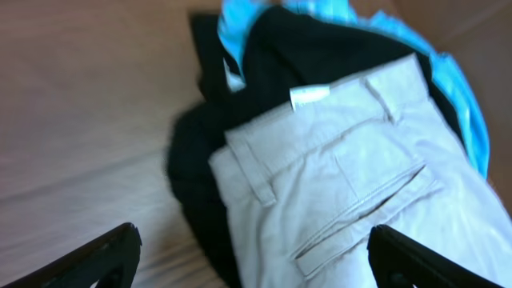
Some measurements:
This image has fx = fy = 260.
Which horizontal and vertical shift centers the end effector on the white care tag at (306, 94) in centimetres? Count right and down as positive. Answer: (4.2, -1.9)
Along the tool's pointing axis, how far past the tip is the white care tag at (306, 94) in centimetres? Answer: 13.6
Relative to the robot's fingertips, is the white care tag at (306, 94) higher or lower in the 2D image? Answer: higher
